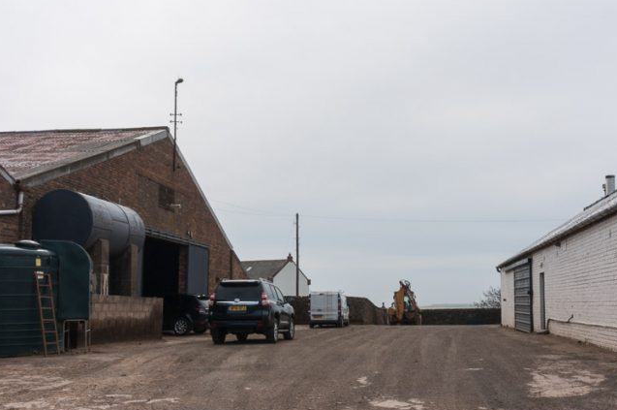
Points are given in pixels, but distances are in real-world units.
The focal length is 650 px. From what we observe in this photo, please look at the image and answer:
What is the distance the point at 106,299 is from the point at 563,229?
44.7ft

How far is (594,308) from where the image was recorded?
15849 mm

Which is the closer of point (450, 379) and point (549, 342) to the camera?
point (450, 379)

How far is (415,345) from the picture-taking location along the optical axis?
16120 millimetres

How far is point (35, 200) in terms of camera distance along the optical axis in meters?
16.5

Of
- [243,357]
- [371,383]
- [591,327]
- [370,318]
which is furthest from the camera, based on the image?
[370,318]

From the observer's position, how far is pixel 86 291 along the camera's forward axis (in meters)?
14.2

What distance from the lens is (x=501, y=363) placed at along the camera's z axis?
11.6 meters

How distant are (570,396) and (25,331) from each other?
10.4 m

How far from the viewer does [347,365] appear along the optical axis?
11319 mm

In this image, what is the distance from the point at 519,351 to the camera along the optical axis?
1459 centimetres

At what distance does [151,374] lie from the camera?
10.1 metres

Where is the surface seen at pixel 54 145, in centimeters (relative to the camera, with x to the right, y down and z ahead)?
(-872, -200, 2259)

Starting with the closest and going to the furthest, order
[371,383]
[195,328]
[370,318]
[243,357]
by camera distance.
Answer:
1. [371,383]
2. [243,357]
3. [195,328]
4. [370,318]

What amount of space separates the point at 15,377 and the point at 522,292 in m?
22.5

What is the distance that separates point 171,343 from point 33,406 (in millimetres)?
10414

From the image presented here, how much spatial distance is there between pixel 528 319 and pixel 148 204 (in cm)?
1555

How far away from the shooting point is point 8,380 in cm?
952

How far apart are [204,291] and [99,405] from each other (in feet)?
67.4

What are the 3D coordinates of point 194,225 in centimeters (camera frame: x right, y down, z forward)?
(-483, 89, 2751)

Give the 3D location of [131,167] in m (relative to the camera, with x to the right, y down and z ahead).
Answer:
(-6.02, -1.26, 22.27)

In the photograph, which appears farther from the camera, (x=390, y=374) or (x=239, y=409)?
(x=390, y=374)

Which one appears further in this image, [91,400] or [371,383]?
[371,383]
